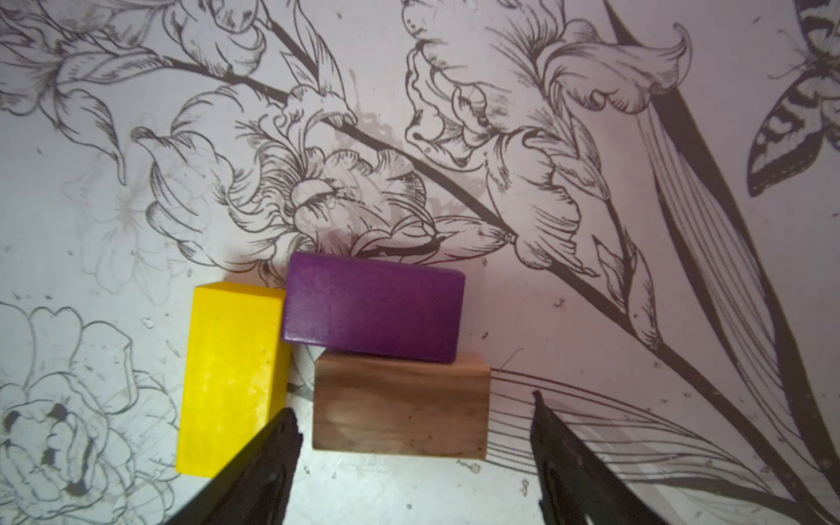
If this photo were rotated 90 degrees counterclockwise, would the plain-wood block located at (x=389, y=405) be above or below the yellow rectangular block located at (x=237, y=351)?
above

If you stood behind the lens, would the yellow rectangular block located at (x=237, y=351) be on your right compared to the plain-wood block located at (x=389, y=405)?
no

